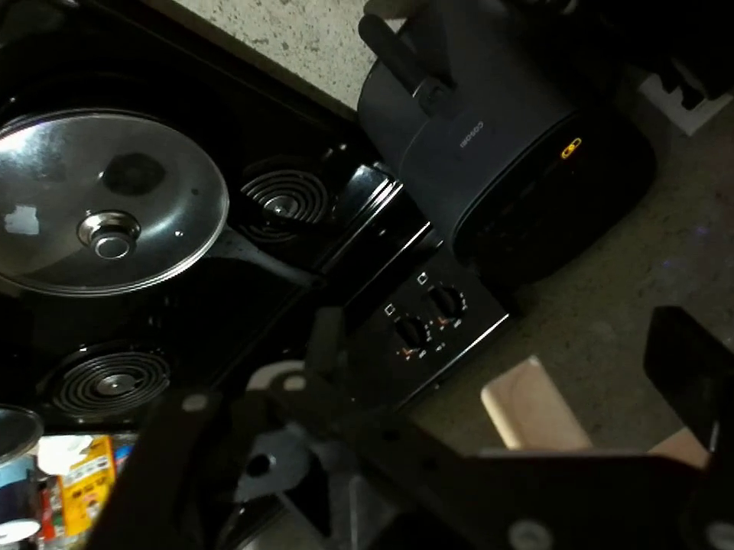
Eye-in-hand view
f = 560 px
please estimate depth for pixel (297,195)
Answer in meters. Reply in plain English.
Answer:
The distance between the lens and pixel (297,195) is 0.819 m.
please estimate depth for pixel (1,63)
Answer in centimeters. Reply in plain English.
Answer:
Seen from the camera, pixel (1,63) lies at a depth of 55.4 cm.
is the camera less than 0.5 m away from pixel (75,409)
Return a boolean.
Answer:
false
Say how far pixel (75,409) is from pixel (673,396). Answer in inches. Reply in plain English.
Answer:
Taking depth into account, pixel (75,409) and pixel (673,396) are 41.0 in apart.
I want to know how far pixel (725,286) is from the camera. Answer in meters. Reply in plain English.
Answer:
Looking through the camera, pixel (725,286) is about 0.702 m away.
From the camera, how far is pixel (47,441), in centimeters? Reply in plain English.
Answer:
Pixel (47,441) lies at roughly 106.5 cm from the camera.
